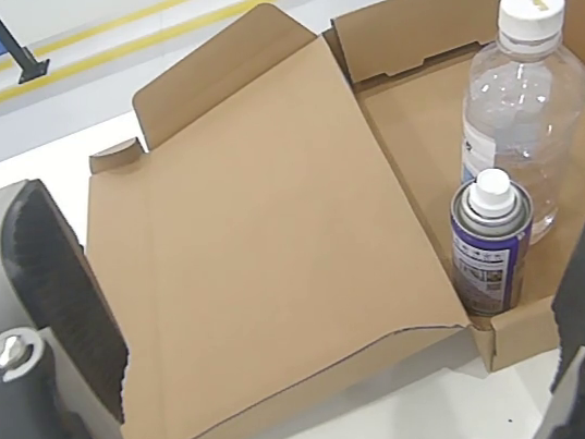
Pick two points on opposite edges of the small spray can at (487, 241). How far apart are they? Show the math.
Actual span ≈ 4.1 cm
Opposite edges: (452, 241), (528, 241)
Span in the image = 528 − 452 = 76 px
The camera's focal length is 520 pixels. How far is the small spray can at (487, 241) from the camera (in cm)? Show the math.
Distance from the camera = focal length × actual span ÷ span in the image = 520 × 4.1 ÷ 76 = 28.1 cm
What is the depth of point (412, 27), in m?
0.486
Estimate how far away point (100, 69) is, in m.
2.283
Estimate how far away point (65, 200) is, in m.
0.514
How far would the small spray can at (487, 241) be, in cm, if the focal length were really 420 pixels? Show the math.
Distance from the camera = focal length × actual span ÷ span in the image = 420 × 4.1 ÷ 76 = 22.7 cm
